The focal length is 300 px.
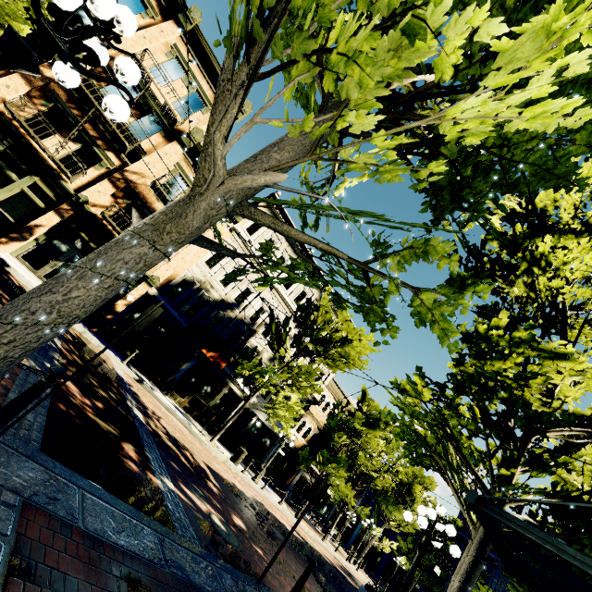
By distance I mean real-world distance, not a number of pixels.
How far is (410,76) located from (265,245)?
118 inches

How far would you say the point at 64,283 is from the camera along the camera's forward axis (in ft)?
6.02

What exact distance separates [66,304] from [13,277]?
13.3 m

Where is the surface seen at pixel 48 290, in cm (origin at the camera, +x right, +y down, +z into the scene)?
(-151, -3, 180)

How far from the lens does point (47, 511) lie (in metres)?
2.72

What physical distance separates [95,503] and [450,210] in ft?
17.8

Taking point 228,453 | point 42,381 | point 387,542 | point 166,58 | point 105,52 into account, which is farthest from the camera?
point 387,542

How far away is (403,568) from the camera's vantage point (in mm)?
34469

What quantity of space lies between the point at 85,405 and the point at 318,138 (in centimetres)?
726

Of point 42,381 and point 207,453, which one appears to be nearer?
point 42,381

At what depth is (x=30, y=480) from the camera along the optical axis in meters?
2.86

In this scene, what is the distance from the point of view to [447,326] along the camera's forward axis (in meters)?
2.89

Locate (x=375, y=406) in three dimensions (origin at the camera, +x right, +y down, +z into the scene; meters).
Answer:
(6.56, 9.17, 24.55)

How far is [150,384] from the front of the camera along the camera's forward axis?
651 inches

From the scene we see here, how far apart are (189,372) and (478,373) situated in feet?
55.6

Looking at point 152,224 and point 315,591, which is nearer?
point 152,224

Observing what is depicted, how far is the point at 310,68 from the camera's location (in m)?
1.15

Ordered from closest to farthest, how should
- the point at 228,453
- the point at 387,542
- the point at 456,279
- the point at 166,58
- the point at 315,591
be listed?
1. the point at 456,279
2. the point at 315,591
3. the point at 166,58
4. the point at 228,453
5. the point at 387,542

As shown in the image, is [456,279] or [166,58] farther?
[166,58]

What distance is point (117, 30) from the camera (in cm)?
299

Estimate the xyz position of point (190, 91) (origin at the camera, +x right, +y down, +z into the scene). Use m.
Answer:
(-6.19, -11.98, 17.31)

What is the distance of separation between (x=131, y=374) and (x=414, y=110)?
616 inches

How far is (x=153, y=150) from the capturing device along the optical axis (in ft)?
54.0
